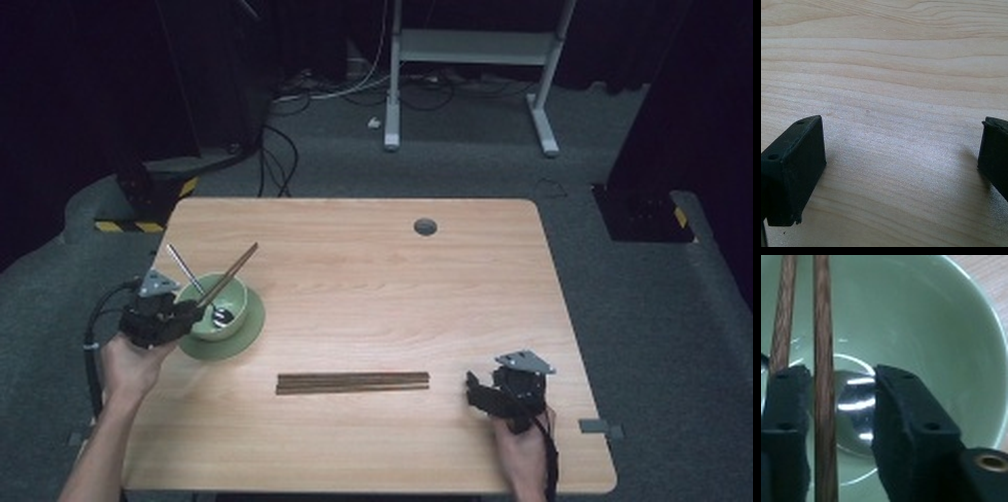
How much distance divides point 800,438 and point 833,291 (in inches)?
4.56

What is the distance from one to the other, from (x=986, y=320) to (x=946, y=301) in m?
0.02

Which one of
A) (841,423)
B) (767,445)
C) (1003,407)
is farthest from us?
(841,423)

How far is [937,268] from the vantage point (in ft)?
0.52

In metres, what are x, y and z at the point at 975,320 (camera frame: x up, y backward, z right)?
(0.020, -0.150, 0.031)

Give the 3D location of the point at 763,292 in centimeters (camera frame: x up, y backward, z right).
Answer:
(3.6, -16.2, -5.1)

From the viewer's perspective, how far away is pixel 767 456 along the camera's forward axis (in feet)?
0.23

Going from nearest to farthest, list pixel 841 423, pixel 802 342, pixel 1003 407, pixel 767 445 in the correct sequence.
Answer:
pixel 767 445
pixel 1003 407
pixel 841 423
pixel 802 342

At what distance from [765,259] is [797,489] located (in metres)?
0.11

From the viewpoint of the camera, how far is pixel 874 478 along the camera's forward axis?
172 millimetres

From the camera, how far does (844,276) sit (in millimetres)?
174

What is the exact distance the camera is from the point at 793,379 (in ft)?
0.32

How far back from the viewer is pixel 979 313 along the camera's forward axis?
149 millimetres

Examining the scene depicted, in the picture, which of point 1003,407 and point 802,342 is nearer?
point 1003,407

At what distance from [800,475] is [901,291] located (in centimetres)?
11.2

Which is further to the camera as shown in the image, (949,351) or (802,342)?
(802,342)

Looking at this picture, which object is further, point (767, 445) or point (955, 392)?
point (955, 392)

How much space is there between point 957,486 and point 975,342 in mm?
86

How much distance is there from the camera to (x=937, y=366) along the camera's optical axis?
0.571 feet

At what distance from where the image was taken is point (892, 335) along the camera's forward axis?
0.19 m

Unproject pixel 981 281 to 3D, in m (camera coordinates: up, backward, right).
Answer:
(0.055, -0.243, 0.053)

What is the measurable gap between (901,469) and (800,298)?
0.372 ft

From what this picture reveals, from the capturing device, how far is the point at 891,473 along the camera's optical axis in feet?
0.30
